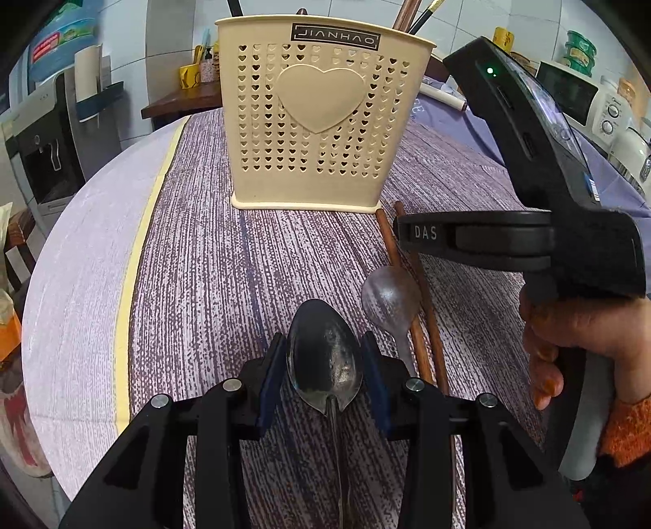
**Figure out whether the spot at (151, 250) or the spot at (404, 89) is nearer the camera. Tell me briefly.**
the spot at (404, 89)

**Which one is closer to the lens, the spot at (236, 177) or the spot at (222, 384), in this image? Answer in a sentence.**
That would be the spot at (222, 384).

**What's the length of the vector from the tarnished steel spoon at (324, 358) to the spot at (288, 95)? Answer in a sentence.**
It's about 0.155 metres.

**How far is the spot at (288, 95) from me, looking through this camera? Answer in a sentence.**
The spot at (288, 95) sits about 0.128 metres away.

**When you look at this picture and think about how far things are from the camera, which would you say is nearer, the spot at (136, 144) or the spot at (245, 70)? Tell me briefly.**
Closer: the spot at (245, 70)

